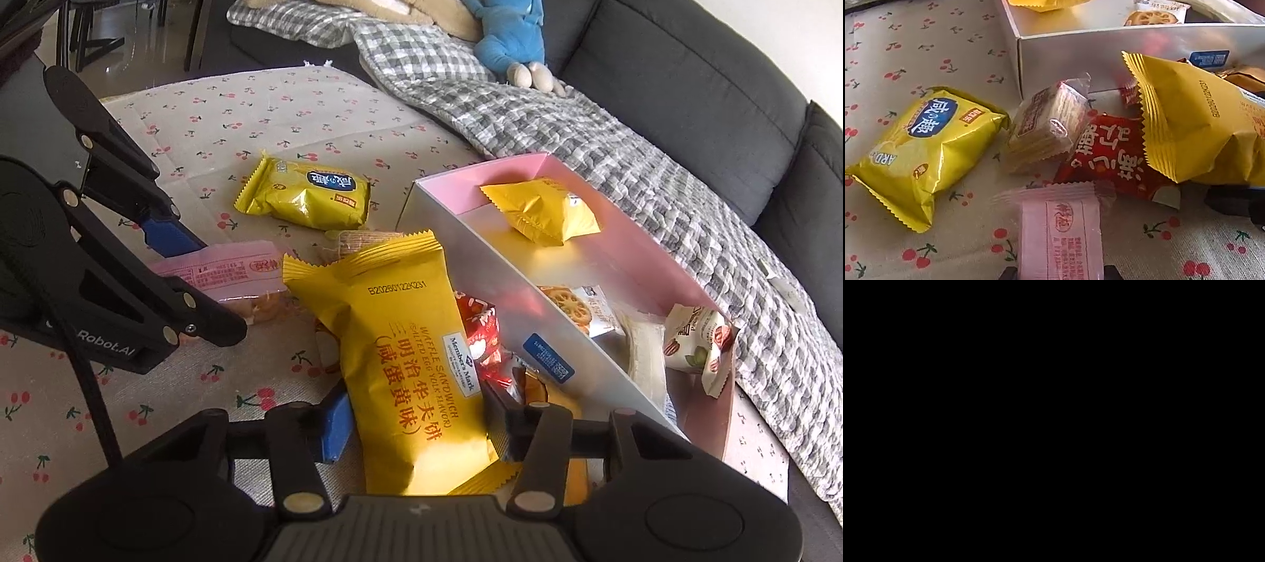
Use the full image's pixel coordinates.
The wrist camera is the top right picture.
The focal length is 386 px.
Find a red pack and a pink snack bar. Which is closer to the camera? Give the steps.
Red pack: at (1114, 157), depth ≈ 17.6 cm
Pink snack bar: at (1059, 249), depth ≈ 14.0 cm
Compare the depths: 14.0 < 17.6
Closer: pink snack bar
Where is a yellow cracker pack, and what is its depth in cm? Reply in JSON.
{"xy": [923, 147], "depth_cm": 18.3}
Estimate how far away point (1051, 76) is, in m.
0.217
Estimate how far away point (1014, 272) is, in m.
0.135
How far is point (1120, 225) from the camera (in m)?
0.181
